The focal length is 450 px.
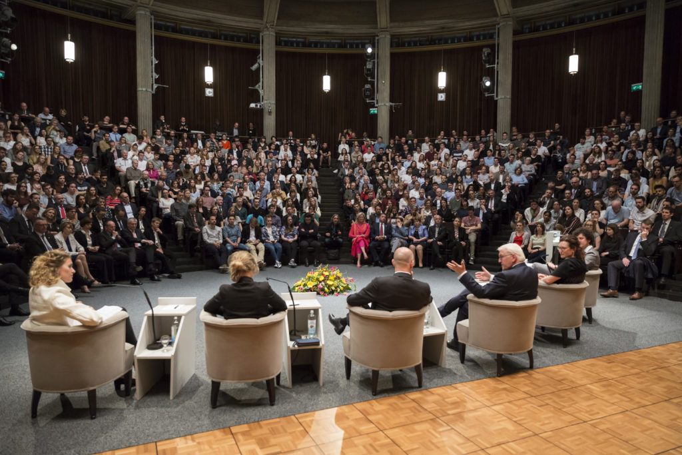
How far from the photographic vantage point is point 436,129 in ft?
53.2

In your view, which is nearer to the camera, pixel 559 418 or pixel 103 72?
pixel 559 418

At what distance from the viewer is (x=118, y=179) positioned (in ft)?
32.0

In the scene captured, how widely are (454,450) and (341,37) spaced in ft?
50.9

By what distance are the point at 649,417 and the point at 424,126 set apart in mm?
14261

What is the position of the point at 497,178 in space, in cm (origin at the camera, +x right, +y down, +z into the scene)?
(382, -118, 1092)

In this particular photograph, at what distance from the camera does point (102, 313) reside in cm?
300

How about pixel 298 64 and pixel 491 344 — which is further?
pixel 298 64

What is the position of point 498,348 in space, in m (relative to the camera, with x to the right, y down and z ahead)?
(1.28, 0.99, 3.66)

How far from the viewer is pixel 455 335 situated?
4.30 metres

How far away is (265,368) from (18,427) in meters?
1.54

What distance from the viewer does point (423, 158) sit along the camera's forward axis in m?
12.6

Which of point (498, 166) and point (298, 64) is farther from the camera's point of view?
point (298, 64)

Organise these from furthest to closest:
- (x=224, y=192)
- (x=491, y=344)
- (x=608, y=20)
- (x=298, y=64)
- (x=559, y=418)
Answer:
1. (x=298, y=64)
2. (x=608, y=20)
3. (x=224, y=192)
4. (x=491, y=344)
5. (x=559, y=418)

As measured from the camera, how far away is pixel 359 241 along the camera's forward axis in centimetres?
961

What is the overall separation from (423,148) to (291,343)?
36.7 feet

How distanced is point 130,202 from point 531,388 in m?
7.72

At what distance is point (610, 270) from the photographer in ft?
22.4

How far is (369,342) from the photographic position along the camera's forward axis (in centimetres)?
332

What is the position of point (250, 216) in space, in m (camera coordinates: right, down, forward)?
(-1.91, -0.22, 9.45)

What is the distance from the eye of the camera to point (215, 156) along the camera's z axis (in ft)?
38.3

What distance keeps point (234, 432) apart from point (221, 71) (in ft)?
48.7

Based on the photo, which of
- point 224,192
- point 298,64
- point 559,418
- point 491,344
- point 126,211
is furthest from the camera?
point 298,64
